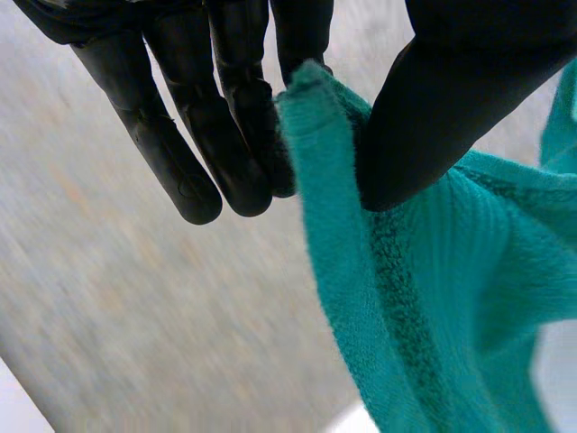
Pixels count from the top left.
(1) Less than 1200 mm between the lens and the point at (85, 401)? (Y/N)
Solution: Y
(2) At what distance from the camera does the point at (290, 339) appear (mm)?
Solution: 621 mm
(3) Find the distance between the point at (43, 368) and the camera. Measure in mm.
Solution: 562 mm
